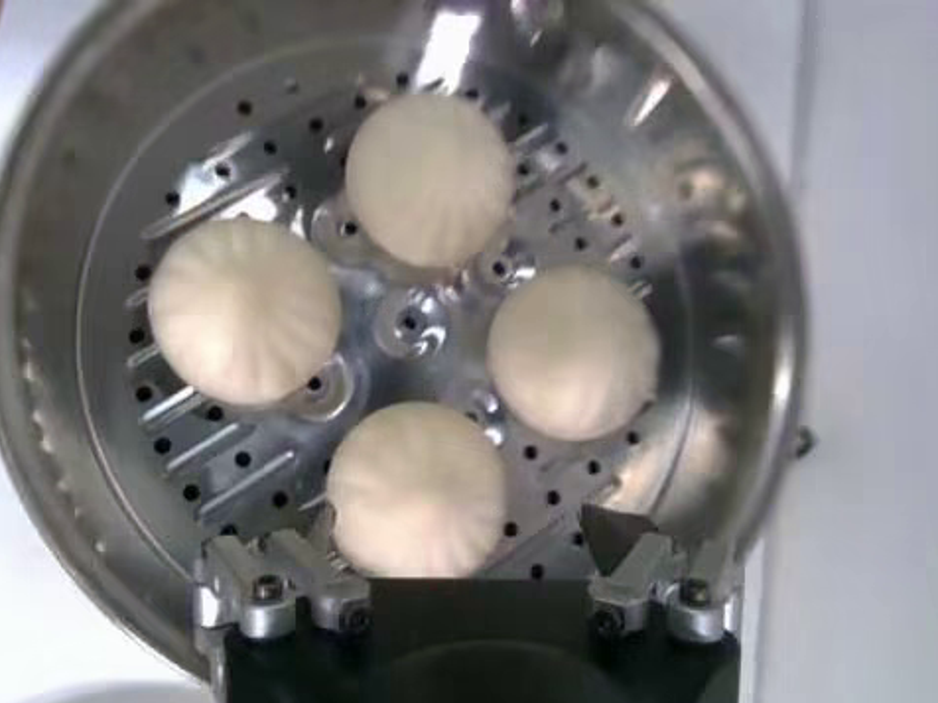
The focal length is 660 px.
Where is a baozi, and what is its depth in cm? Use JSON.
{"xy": [420, 489], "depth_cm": 24.4}
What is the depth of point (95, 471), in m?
0.254
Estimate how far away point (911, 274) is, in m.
0.519
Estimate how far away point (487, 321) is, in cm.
30.5
